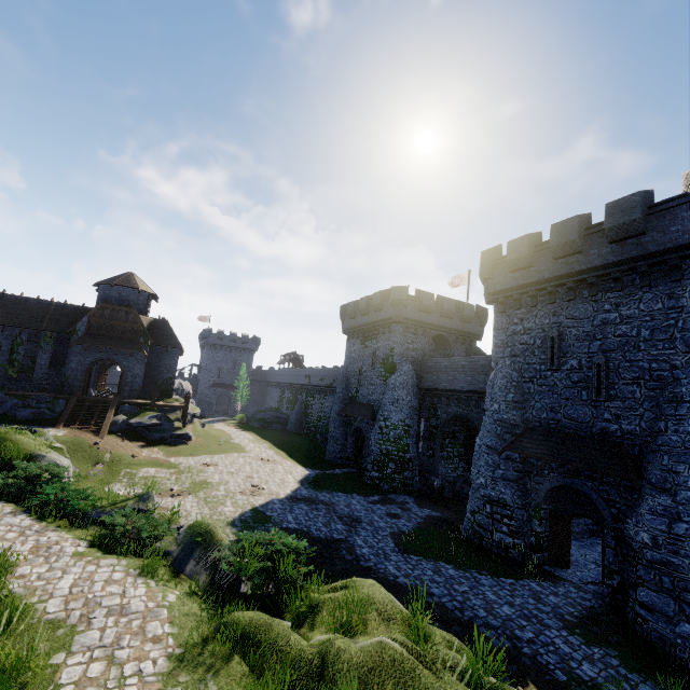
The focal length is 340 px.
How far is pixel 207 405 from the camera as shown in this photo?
69.9 metres

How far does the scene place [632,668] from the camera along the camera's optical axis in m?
10.5

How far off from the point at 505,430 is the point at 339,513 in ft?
35.1

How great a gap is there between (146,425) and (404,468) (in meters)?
22.7

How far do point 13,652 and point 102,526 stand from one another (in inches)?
220

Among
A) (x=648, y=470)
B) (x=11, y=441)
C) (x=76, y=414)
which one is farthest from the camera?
(x=76, y=414)

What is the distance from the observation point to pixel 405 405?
2914 cm

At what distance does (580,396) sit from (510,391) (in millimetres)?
3543

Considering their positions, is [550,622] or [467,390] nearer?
[550,622]

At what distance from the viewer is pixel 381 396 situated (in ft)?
102

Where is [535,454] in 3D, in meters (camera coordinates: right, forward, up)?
(9.30, 16.86, -5.35)

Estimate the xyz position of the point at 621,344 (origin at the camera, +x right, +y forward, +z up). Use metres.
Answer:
(12.14, 15.15, 0.02)

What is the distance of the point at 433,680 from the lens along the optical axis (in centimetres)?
573

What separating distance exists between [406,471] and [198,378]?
2252 inches

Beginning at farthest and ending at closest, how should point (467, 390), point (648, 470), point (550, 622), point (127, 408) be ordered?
point (127, 408), point (467, 390), point (648, 470), point (550, 622)

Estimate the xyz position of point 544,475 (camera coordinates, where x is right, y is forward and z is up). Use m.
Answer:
(9.98, 17.22, -6.54)

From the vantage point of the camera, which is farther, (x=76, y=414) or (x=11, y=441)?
(x=76, y=414)

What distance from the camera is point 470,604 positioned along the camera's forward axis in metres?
12.8

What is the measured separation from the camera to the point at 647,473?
13445 millimetres

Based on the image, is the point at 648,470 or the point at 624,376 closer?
the point at 648,470

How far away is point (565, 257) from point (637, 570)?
44.8 ft

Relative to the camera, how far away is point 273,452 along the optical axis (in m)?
36.0

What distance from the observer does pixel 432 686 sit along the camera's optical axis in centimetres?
564
